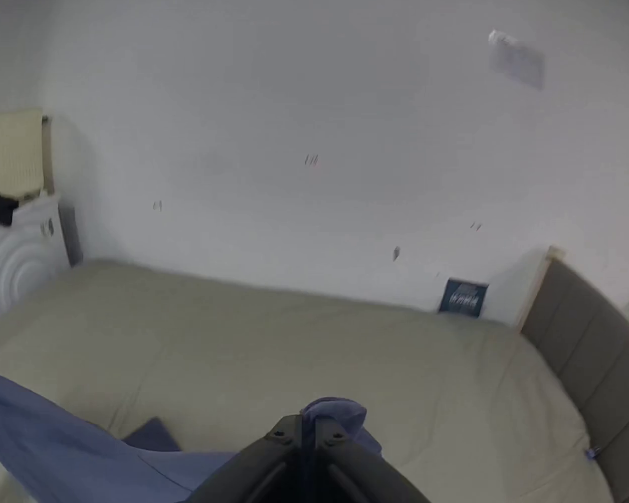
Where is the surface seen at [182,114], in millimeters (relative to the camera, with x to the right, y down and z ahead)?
(-490, -536, 940)

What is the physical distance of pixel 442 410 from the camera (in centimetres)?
53.6

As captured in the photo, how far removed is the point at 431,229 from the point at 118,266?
1.306m

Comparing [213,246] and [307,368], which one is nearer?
[307,368]

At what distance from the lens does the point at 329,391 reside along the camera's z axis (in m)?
0.585

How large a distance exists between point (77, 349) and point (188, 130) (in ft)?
2.747

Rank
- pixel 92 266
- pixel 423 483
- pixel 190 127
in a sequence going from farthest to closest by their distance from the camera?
pixel 92 266
pixel 190 127
pixel 423 483

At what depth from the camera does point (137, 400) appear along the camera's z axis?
1.583 ft

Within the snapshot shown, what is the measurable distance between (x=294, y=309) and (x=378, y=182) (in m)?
0.509

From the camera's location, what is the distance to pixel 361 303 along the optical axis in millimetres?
992

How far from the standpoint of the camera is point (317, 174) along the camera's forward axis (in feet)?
3.122

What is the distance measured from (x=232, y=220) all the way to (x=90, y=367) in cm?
70.5

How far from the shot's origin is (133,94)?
3.046ft

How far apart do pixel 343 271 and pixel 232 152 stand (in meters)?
0.597

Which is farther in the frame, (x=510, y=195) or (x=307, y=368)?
(x=510, y=195)

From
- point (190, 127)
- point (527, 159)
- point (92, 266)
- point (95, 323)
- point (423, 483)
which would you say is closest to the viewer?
point (423, 483)

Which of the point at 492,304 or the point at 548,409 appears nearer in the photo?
the point at 548,409

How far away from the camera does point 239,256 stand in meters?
1.093

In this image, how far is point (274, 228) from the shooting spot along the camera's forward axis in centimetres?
103.6

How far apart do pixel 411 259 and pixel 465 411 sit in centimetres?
57.3

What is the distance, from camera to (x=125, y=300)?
846mm

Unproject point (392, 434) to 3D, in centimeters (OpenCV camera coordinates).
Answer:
(16.2, 36.6, 47.7)

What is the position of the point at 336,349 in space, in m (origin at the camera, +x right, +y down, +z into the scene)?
(0.060, 0.264, 0.731)
